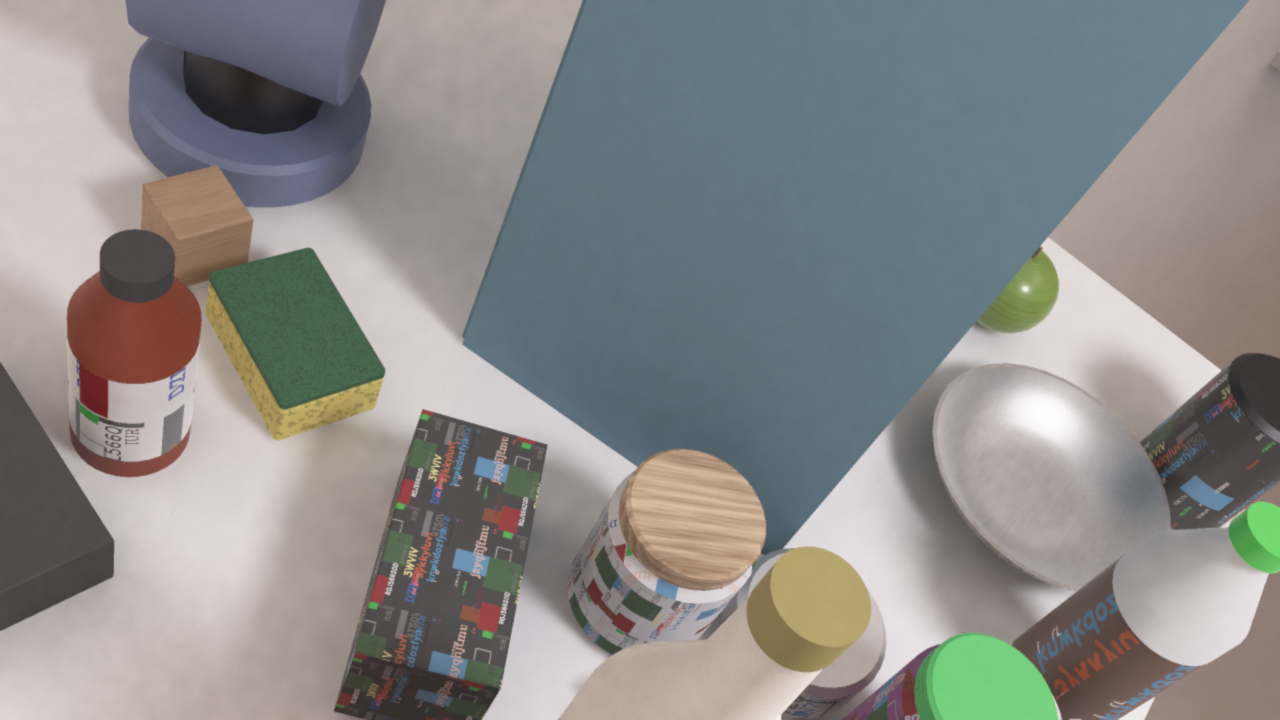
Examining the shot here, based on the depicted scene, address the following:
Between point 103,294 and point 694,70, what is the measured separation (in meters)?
0.27

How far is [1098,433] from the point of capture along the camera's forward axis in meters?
0.84

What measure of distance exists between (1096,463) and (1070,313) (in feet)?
0.48

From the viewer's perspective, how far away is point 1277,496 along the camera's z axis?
6.728 ft

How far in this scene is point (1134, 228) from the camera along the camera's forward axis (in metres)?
2.36

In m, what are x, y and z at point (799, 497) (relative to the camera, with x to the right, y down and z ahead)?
(0.085, 0.073, 0.681)

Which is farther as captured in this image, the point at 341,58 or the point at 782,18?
the point at 341,58

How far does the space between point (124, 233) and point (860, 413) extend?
345 mm

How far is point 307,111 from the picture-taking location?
2.464ft

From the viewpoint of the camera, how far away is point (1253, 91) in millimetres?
2817

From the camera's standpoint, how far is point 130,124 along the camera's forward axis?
75.3cm

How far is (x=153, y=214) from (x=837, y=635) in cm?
48.9

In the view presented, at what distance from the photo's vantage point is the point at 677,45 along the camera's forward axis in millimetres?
546

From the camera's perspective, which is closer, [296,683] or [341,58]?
[296,683]

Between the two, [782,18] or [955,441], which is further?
[955,441]

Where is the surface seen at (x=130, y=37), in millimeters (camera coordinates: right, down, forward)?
(-318, -201, 802)

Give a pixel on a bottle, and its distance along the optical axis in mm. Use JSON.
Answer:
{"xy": [1154, 615], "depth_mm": 613}

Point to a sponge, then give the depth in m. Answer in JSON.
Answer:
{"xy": [293, 342], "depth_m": 0.664}

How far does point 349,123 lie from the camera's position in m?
0.77
